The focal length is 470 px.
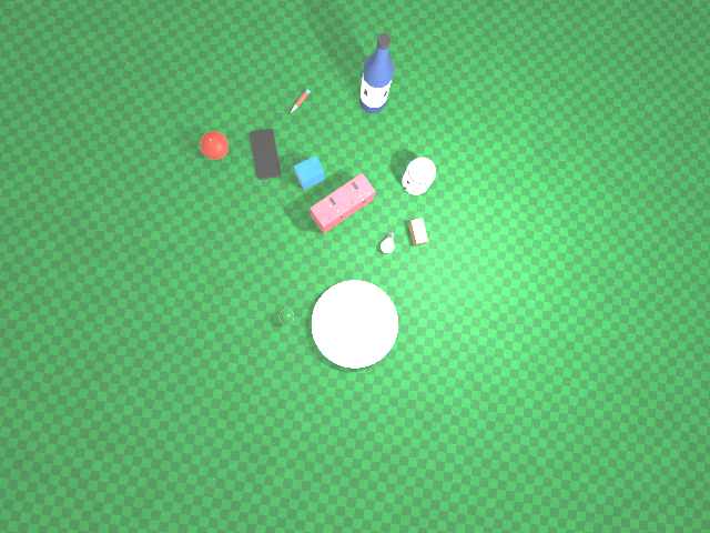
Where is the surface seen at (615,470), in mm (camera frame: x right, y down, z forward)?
(704, 551, 1269)

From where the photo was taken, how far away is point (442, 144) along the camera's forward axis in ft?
4.45

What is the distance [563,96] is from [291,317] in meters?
1.02

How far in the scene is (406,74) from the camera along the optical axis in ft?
4.52

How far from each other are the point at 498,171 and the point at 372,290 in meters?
0.51

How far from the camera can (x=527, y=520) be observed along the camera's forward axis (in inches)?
48.91

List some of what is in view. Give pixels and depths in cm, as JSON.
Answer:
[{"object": "bottle", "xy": [376, 77], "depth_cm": 116.4}, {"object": "jar", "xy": [418, 176], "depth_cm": 123.0}, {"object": "phone", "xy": [265, 153], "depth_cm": 131.8}, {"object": "box", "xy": [342, 202], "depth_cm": 123.0}]

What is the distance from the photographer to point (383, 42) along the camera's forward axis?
1062 mm

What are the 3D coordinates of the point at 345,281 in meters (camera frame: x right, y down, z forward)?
(-0.026, 0.041, 1.272)

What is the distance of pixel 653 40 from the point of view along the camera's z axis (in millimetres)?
1430

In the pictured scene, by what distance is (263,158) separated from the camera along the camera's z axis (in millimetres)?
1317

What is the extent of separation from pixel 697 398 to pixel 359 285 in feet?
3.24

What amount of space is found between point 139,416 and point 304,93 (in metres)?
0.99

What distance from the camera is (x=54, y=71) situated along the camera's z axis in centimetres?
132.5

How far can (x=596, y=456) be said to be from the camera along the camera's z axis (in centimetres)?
127.1

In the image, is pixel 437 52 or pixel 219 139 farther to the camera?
pixel 437 52

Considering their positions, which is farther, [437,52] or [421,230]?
[437,52]
